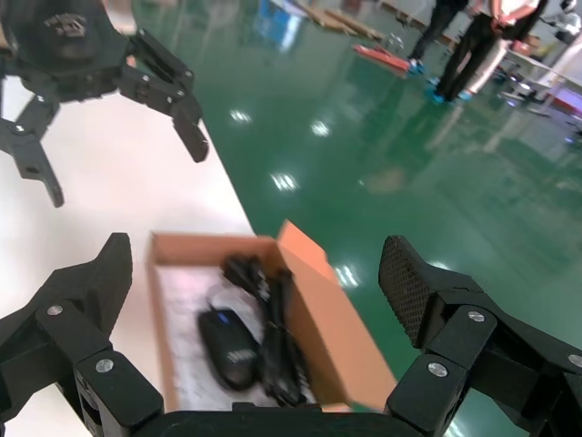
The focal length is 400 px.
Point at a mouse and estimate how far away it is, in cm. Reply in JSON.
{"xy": [228, 346], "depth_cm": 43.6}
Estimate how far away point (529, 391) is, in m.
0.09
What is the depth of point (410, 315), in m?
0.13
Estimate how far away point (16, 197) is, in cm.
53.8
